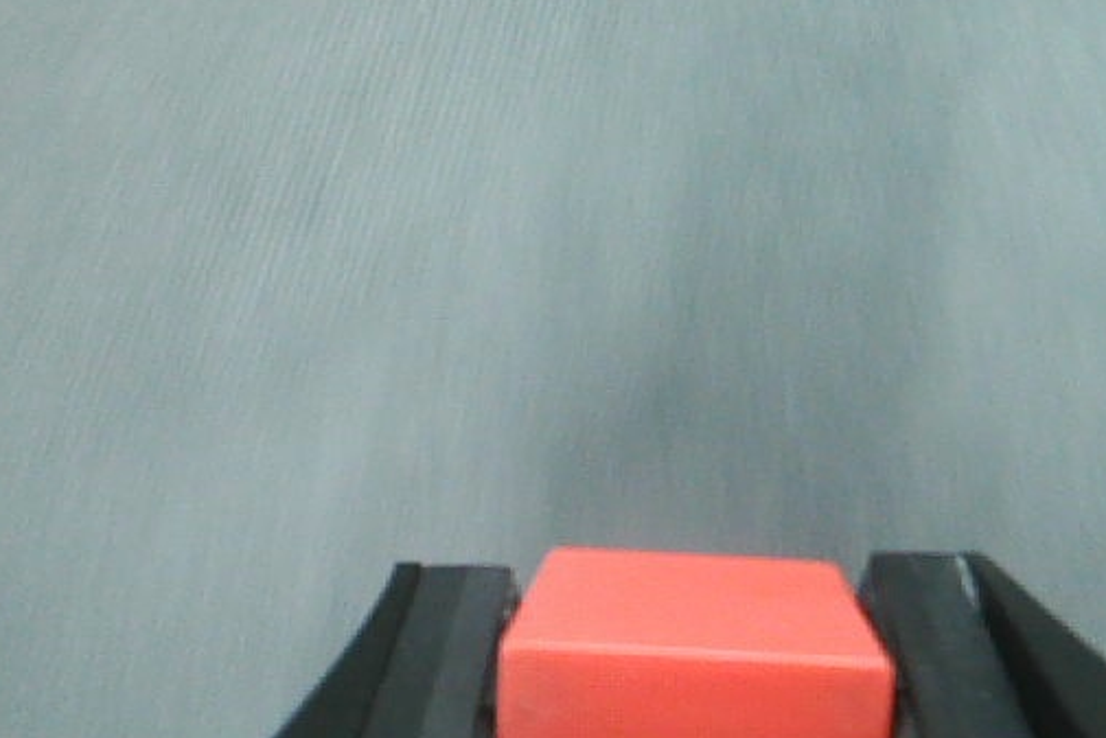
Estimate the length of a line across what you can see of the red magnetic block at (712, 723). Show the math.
Actual span ~ 3.4 cm
Edges: (498, 723), (890, 723)
Apparent span = 890 - 498 = 392 px
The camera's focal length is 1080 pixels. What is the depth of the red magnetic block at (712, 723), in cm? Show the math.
Depth = focal length * actual span / apparent span = 1080 * 3.4 / 392 = 9.4 cm
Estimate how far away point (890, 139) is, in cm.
26.3
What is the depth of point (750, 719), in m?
0.094
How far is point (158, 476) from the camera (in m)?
0.232
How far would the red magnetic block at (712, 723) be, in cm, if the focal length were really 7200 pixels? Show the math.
Depth = focal length * actual span / apparent span = 7200 * 3.4 / 392 = 62.4 cm
